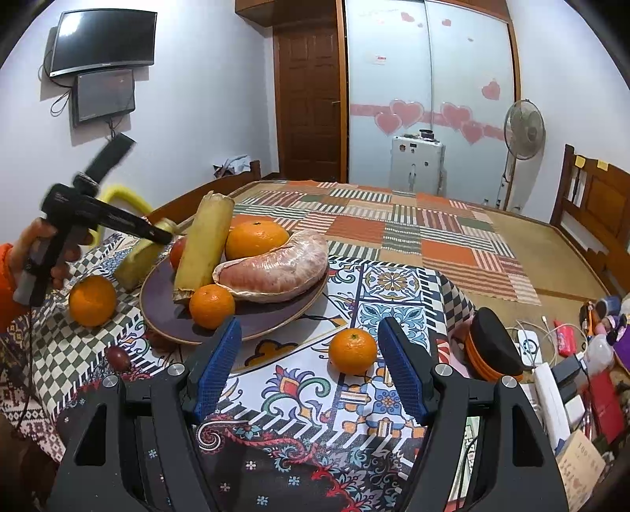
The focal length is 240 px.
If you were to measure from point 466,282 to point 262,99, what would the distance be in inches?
108.48

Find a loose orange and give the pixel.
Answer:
[352, 351]

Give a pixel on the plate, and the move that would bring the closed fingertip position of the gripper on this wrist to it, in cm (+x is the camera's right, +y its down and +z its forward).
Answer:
[268,323], offset (-3.1, 1.0, 4.9)

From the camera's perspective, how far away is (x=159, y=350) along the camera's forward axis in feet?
0.57

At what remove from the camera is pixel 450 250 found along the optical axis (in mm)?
669

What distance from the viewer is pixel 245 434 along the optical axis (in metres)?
0.12

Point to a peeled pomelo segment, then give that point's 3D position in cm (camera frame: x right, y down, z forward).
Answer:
(276, 268), at (-2.6, 0.6, 20.3)

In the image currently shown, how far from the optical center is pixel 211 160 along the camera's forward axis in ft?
6.01

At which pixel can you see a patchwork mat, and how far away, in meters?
(394, 225), 0.826 meters

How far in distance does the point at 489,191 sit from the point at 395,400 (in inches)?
86.83

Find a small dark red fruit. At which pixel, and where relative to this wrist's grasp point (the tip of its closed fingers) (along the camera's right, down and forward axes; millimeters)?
[118, 357], offset (-158, 43, 16)

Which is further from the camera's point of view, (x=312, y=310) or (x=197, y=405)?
(x=312, y=310)

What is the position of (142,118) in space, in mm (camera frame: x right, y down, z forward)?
(-1035, -897, 1064)

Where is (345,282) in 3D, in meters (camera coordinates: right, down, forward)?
(0.040, 0.022, 0.256)

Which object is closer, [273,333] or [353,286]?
[273,333]

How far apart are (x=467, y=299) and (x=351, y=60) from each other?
6.898ft

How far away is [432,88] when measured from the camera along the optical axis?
1386 millimetres

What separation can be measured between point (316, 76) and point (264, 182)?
1760 millimetres

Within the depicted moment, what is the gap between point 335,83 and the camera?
6.869 ft

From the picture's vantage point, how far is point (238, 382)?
0.16 metres

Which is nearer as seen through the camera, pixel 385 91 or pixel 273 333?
pixel 273 333

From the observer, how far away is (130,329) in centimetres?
19.2
